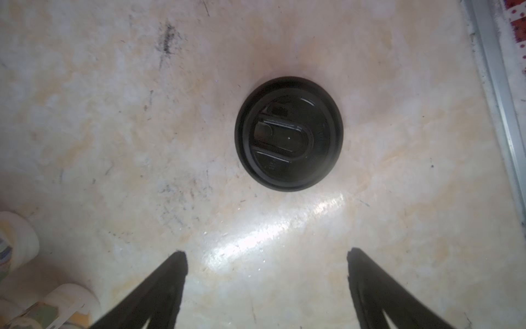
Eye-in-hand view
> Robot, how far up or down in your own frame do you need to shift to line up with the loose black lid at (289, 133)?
In gripper coordinates, the vertical delta from the gripper's pointing axis to the loose black lid at (289, 133) is 0.042m up.
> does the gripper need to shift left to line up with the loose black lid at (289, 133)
no
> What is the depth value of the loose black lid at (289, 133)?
From where the picture was taken, the loose black lid at (289, 133) is about 0.143m away.
